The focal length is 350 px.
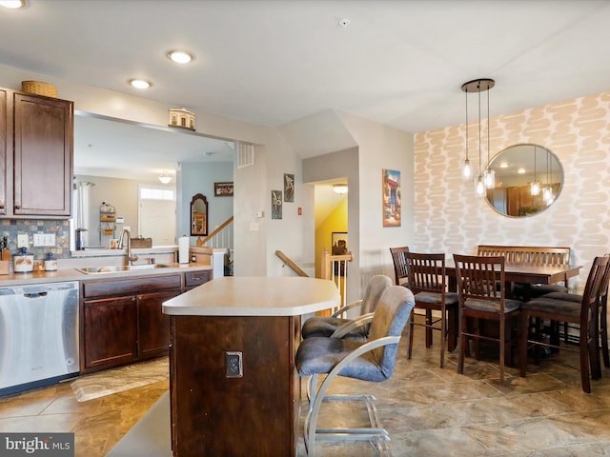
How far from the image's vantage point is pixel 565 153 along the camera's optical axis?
12.8 ft

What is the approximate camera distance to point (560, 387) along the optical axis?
8.93ft

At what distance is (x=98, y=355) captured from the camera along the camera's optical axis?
2.95m

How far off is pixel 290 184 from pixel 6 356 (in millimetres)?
3503

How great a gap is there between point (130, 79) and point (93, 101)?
46cm

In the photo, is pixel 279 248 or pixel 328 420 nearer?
pixel 328 420

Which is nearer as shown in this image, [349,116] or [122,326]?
[122,326]

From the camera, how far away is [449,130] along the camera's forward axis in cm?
489

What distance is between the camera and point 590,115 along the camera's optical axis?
3.75 m

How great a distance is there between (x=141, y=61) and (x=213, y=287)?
2.01 metres

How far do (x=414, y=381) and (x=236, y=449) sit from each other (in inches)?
69.5

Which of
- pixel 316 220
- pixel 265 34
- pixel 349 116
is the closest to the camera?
pixel 265 34

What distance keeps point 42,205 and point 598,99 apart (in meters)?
5.48

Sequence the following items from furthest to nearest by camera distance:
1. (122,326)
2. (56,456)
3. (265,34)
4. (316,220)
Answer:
1. (316,220)
2. (122,326)
3. (265,34)
4. (56,456)

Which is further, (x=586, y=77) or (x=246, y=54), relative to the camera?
(x=586, y=77)

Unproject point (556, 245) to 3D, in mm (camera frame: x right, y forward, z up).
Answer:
(2880, 3988, -191)

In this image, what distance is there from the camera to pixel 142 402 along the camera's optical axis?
8.18 ft

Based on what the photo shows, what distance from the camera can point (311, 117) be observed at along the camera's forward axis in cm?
430

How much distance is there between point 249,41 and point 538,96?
3.16 metres

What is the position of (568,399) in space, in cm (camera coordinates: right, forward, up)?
(191, 252, -124)

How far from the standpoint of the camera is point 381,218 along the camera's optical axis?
474 cm

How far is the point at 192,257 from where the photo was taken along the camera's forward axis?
13.2 ft

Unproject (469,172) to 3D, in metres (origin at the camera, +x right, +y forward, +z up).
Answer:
(1.66, 3.52, 0.56)
